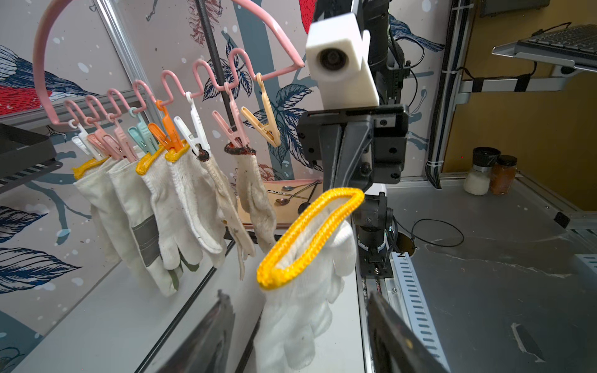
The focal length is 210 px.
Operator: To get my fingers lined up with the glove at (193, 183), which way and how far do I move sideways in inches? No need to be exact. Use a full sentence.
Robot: The arm's lateral step to align the jaws with the glove at (193, 183) is 6 inches left.
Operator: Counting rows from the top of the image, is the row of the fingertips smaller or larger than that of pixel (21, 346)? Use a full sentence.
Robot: The row number is smaller for the fingertips.
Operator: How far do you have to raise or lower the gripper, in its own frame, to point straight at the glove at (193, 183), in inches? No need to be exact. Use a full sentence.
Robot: For the arm to point straight at the glove at (193, 183), its up/down shift in gripper coordinates is 2 inches down.
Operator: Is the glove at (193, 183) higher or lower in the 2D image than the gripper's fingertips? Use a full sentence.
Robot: The glove at (193, 183) is higher in the 2D image.
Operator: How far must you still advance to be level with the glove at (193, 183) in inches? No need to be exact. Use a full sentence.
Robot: The forward offset of the glove at (193, 183) from the gripper's fingertips along the tool axis is 8 inches.
